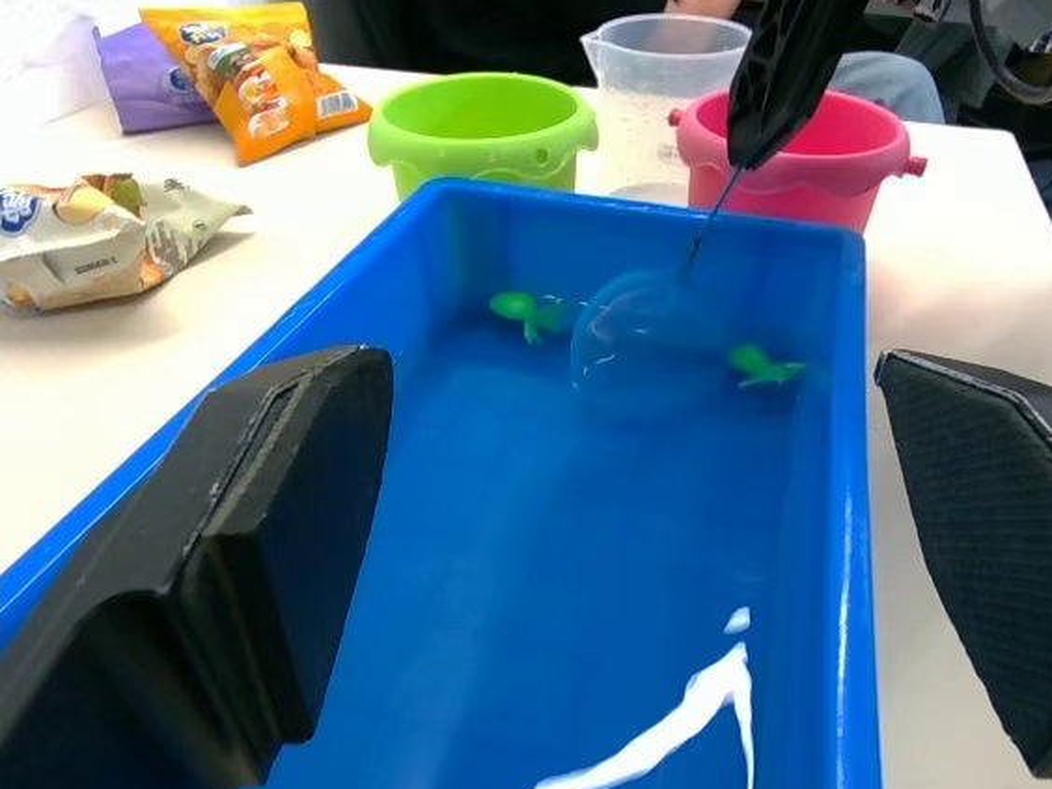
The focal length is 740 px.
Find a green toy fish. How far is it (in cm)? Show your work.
Position in the image: (515, 306)
Edge pixels: (489, 306), (557, 326)
Size in the image = sqrt((557 - 489)^2 + (326 - 306)^2) = 71 px
Real size ≈ 3.4 cm
Depth = focal length * real size / size in the image = 740 * 3.4 / 71 = 35.4 cm
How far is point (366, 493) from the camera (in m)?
0.087
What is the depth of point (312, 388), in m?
0.072
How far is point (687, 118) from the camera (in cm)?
35.3
